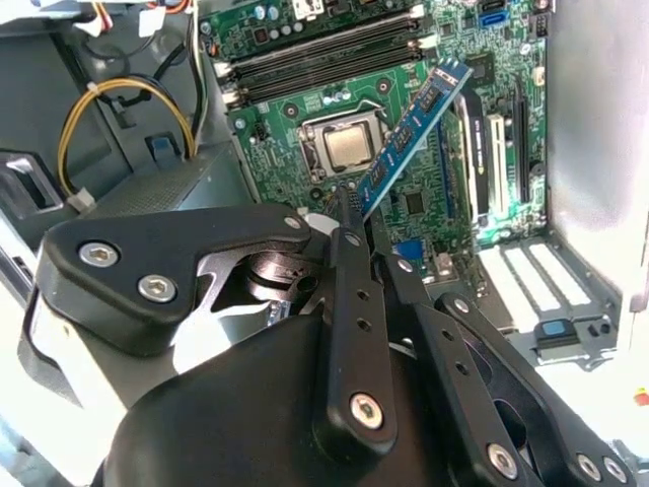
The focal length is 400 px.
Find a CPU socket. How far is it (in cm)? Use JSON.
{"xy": [341, 142], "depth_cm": 32.9}
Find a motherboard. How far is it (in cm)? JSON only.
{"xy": [320, 76], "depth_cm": 30.6}
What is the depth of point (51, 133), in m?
0.273
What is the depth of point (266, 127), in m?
0.331
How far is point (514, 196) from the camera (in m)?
0.351
